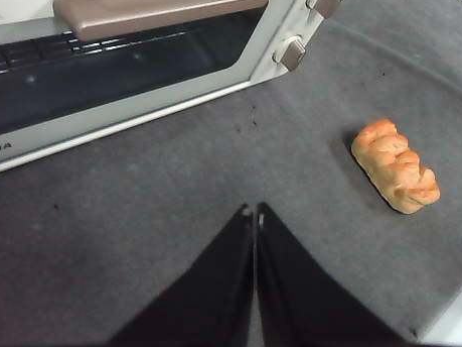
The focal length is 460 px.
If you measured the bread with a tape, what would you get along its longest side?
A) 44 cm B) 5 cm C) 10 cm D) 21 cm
C) 10 cm
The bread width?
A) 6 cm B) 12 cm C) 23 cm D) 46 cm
A) 6 cm
